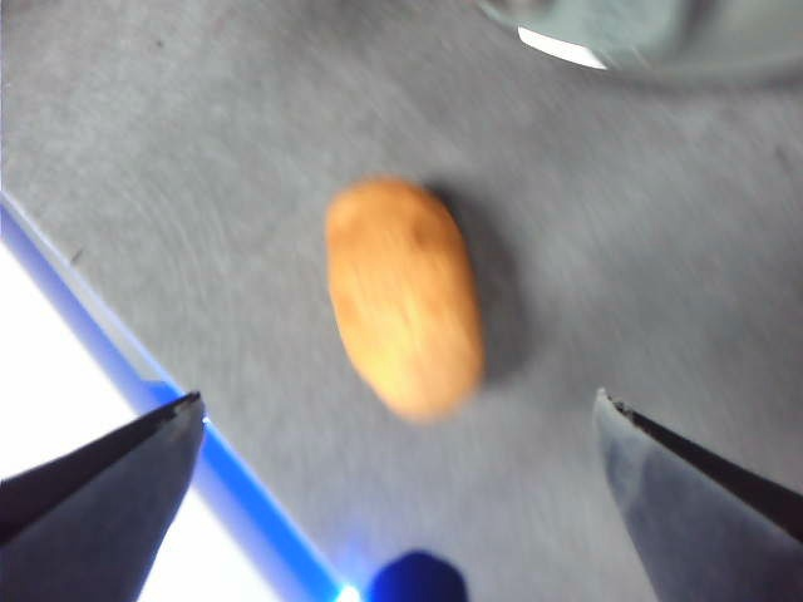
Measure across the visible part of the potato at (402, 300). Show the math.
Real span ≈ 5.7 cm
Opposite edges: (335, 317), (475, 282)
Span in the image = √((475 − 335)² + (317 − 282)²) = 144 px
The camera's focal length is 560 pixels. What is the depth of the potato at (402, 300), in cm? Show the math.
Distance from the camera = focal length × real span ÷ span in the image = 560 × 5.7 ÷ 144 = 22.2 cm
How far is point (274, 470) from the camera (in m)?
0.268
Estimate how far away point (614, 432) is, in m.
0.123
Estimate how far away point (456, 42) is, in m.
0.259
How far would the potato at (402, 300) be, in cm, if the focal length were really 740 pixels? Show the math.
Distance from the camera = focal length × real span ÷ span in the image = 740 × 5.7 ÷ 144 = 29.3 cm
